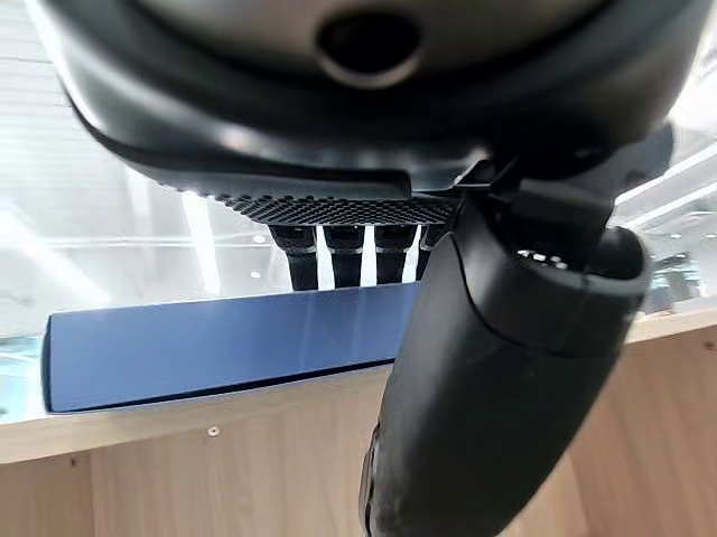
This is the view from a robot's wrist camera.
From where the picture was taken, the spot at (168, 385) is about 10.9 cm away.
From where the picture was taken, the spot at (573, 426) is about 6.3 cm away.
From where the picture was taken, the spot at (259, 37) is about 4.0 cm away.
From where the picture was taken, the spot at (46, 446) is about 13.1 cm away.
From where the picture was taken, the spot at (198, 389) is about 11.0 cm away.
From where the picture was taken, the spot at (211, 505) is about 33.3 cm away.
